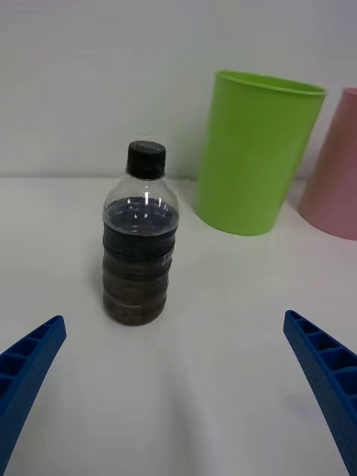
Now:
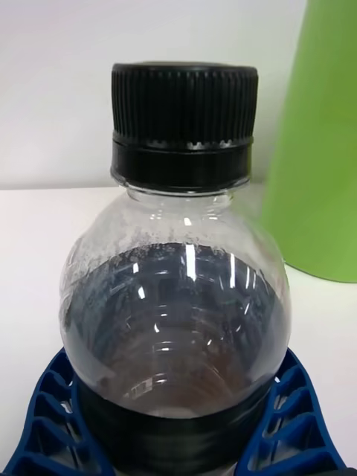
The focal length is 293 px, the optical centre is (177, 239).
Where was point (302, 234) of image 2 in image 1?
[217, 206]
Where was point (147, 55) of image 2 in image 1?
[125, 92]
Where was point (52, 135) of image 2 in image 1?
[56, 140]
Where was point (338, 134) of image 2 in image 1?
[230, 149]
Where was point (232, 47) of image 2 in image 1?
[180, 90]
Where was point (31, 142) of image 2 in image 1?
[41, 144]
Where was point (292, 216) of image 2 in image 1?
[212, 195]
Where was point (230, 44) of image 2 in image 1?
[178, 88]
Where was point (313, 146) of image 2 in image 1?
[219, 155]
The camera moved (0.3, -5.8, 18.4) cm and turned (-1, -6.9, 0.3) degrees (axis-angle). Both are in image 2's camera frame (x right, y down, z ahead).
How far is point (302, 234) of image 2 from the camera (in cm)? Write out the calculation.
Match in image 1: (217, 206)
Lens distortion: small
With the camera's turn undone = (217, 206) rotated by (1, 6.9, -0.3) degrees = (254, 200)
Shift in x = 254 - 302 = -48 px
Pixels from centre = 254 - 177 = 77 px
Depth = (focal length · move right - pixels from centre · move ahead) / shift = (293 · 0.3 - 77 · 18.4) / (-48) = (87.9 - 1416.8) / (-48) = -1328.9 / (-48) = 27.7 cm
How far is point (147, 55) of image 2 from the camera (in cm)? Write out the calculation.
Match in image 1: (125, 92)
Lens distortion: small
With the camera's turn undone = (125, 92) rotated by (1, 6.9, -0.3) degrees = (160, 88)
Shift in y = 88 - 55 = 33 px
Pixels from centre = 88 - 239 = -151 px
Depth = (focal length · move down - pixels from centre · move ahead) / shift = (293 · (-5.8) - (-151) · 18.4) / 33 = (-1699.4 - (-2778.4)) / 33 = 1079 / 33 = 32.7 cm
